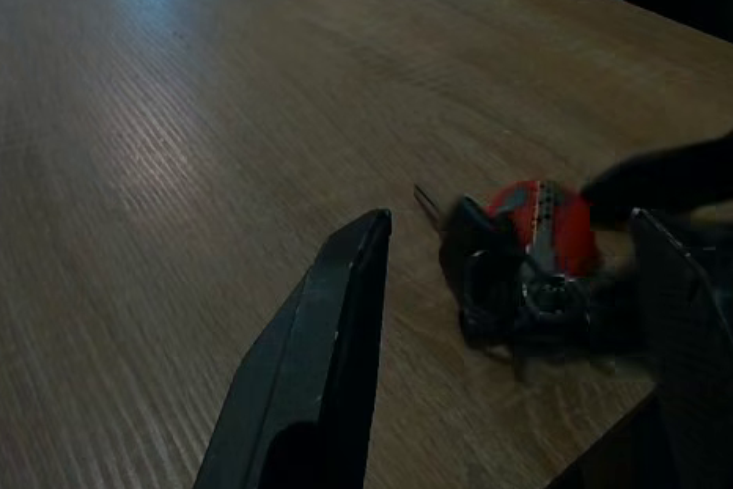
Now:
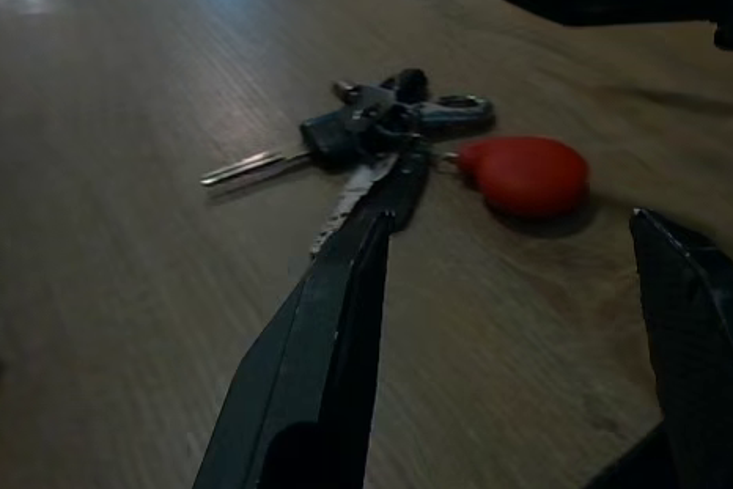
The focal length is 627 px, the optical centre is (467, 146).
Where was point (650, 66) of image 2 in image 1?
[559, 125]
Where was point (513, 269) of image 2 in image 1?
[408, 331]
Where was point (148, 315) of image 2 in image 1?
[13, 378]
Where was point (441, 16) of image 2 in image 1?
[359, 64]
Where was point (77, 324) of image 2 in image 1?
out of view
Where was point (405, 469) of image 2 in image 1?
out of view
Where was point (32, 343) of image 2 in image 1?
out of view
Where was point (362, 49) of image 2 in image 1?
[275, 95]
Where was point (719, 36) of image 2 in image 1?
moved
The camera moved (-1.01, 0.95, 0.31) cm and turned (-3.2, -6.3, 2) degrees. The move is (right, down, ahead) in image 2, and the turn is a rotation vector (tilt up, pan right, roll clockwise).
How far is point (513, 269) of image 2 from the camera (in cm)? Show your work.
In image 1: (408, 331)
Lens distortion: small
Corrected for the turn = (408, 331) rotated by (3.2, 6.3, -2) degrees = (483, 294)
Shift in x = 483 − 513 = -30 px
Pixels from centre = 483 − 467 = 16 px
Depth = (focal length × move right − pixels from centre × move ahead) / shift = (627 × (-1.01) − 16 × 0.31) / (-30) = (-633.27 − 4.96) / (-30) = -638.23 / (-30) = 21.3 cm
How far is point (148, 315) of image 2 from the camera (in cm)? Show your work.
In image 1: (13, 378)
Lens distortion: too large to triangulate
Estimated depth ≈ 19.3 cm
